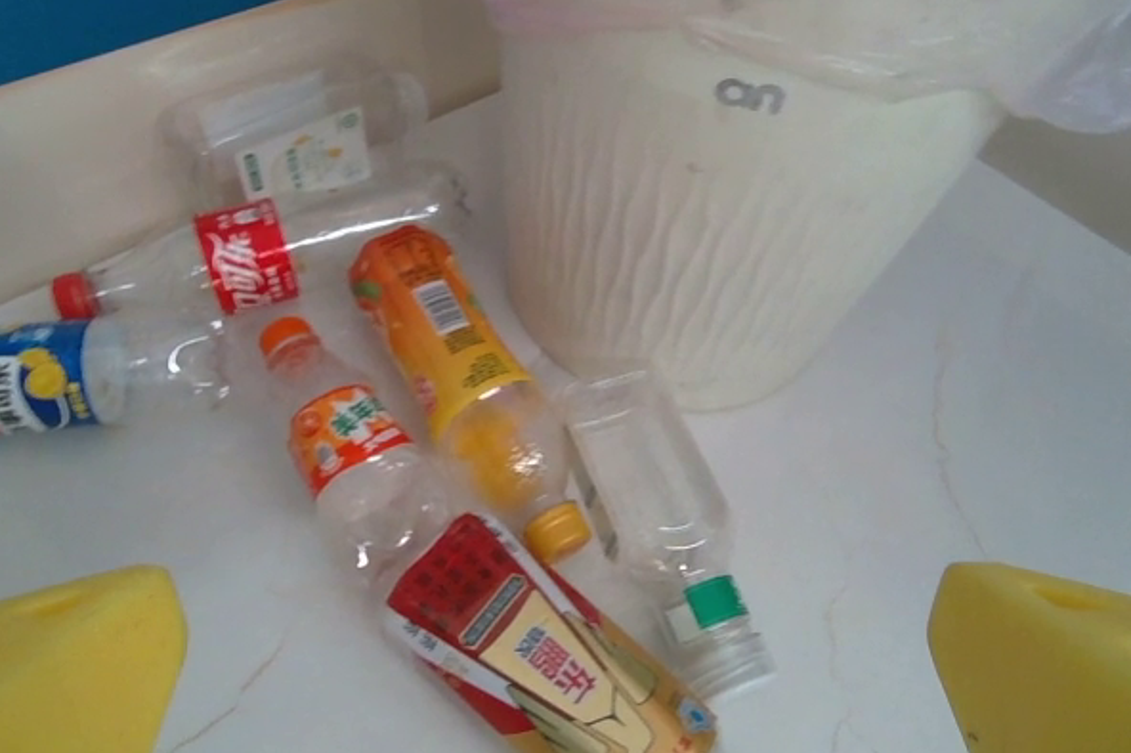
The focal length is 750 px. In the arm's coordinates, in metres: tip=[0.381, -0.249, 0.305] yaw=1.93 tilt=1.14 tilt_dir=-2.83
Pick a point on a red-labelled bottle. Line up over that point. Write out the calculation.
Red-labelled bottle: at (239, 258)
Where the gripper would land: below the image
Gap right in the image ≈ -0.155 m
Gap up in the image ≈ 0.263 m
Image right, in the arm's axes = (cos(yaw), sin(yaw)) = (cos(1.93), sin(1.93)) = (-0.352, 0.936)
Image up, in the arm's axes = (-sin(yaw), cos(yaw)) = (-0.936, -0.352)
Move = gap right · image right + gap up · image up = -0.155 · (-0.352, 0.936) + 0.263 · (-0.936, -0.352) = (-0.192, -0.238) m
New position = tip + move = (0.381, -0.249) + (-0.192, -0.238) = (0.189, -0.487) m
Distance to move = √((-0.192)² + (-0.238)²) = 0.306 m
Lined up before moving (within 0.02 m)? 0.306 ≥ 0.02, so no
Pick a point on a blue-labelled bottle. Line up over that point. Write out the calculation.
Blue-labelled bottle: at (18, 392)
Where the gripper would land: below the image
Gap right in the image ≈ -0.241 m
Gap up in the image ≈ 0.173 m
Image right, in the arm's axes = (cos(yaw), sin(yaw)) = (cos(1.93), sin(1.93)) = (-0.352, 0.936)
Image up, in the arm's axes = (-sin(yaw), cos(yaw)) = (-0.936, -0.352)
Move = gap right · image right + gap up · image up = -0.241 · (-0.352, 0.936) + 0.173 · (-0.936, -0.352) = (-0.077, -0.286) m
New position = tip + move = (0.381, -0.249) + (-0.077, -0.286) = (0.304, -0.535) m
Distance to move = √((-0.077)² + (-0.286)²) = 0.296 m
Lined up before moving (within 0.02 m)? 0.296 ≥ 0.02, so no
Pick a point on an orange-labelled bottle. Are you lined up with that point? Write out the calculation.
Orange-labelled bottle: at (438, 335)
Where the gripper would land: below the image
Gap right in the image ≈ -0.039 m
Gap up in the image ≈ 0.214 m
Image right, in the arm's axes = (cos(yaw), sin(yaw)) = (cos(1.93), sin(1.93)) = (-0.352, 0.936)
Image up, in the arm's axes = (-sin(yaw), cos(yaw)) = (-0.936, -0.352)
Move = gap right · image right + gap up · image up = -0.039 · (-0.352, 0.936) + 0.214 · (-0.936, -0.352) = (-0.187, -0.112) m
New position = tip + move = (0.381, -0.249) + (-0.187, -0.112) = (0.194, -0.361) m
Distance to move = √((-0.187)² + (-0.112)²) = 0.218 m
Lined up (within 0.02 m)? 0.218 ≥ 0.02, so no
